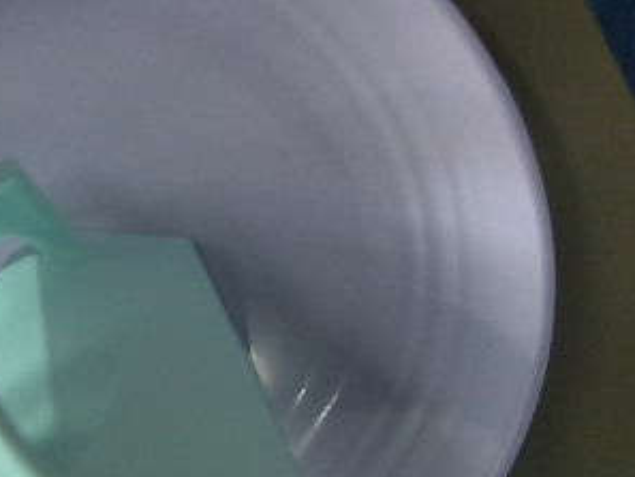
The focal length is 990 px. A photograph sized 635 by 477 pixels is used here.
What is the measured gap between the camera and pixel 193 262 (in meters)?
0.196

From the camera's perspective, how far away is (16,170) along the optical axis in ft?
0.625

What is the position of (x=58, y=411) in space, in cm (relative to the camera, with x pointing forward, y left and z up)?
(12.4, 3.3, -2.2)

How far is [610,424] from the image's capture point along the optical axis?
244 mm

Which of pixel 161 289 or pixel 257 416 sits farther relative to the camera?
pixel 161 289

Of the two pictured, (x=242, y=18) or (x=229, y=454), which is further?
(x=242, y=18)

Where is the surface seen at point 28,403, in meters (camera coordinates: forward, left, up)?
(0.126, 0.038, -0.022)

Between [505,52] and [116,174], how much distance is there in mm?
81

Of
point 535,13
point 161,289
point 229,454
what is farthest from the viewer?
point 535,13

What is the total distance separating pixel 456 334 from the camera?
212 millimetres

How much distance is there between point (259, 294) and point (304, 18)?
6.1 cm

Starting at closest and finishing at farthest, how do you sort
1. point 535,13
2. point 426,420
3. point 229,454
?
point 229,454 < point 535,13 < point 426,420

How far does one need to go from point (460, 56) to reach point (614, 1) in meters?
0.040

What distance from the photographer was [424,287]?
0.693ft

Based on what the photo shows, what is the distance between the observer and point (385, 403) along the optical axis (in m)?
0.223

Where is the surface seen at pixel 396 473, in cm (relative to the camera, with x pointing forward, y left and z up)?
(22.6, -1.8, -5.3)

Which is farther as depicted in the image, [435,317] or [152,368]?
[435,317]

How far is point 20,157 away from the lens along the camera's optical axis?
0.636 feet

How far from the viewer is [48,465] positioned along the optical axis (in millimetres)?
107

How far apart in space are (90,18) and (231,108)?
0.107 ft

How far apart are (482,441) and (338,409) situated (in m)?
0.032

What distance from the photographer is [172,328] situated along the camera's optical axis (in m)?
0.161

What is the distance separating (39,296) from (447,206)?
0.082m
